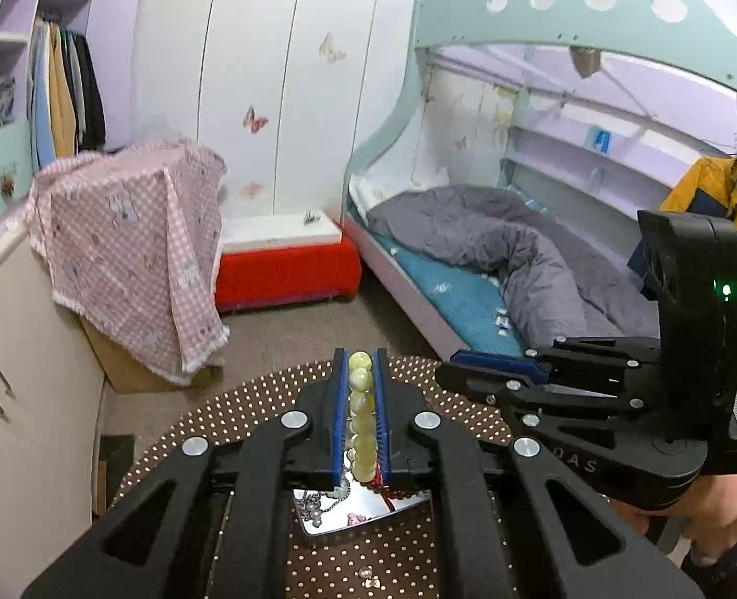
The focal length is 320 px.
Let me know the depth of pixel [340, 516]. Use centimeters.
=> Close to 24.2 centimeters.
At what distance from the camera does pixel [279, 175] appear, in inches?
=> About 57.9 inches from the camera.
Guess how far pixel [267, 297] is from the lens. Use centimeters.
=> 143.9 centimeters, roughly.
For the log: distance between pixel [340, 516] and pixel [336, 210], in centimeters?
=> I get 162.7 centimeters.
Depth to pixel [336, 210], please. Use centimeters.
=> I'd say 171.1 centimeters.
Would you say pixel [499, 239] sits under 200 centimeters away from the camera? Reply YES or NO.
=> YES
